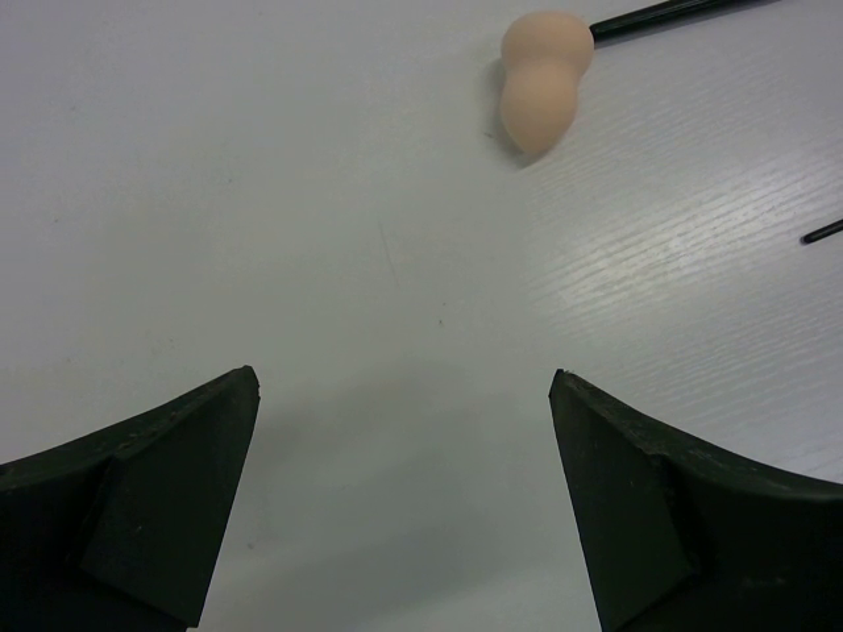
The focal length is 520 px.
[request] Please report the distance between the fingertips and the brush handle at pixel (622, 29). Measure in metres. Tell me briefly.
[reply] roughly 0.199 m
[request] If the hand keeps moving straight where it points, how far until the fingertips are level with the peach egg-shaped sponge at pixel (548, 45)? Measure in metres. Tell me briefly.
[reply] 0.141 m or so.
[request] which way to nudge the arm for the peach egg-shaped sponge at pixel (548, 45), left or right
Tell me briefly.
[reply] right
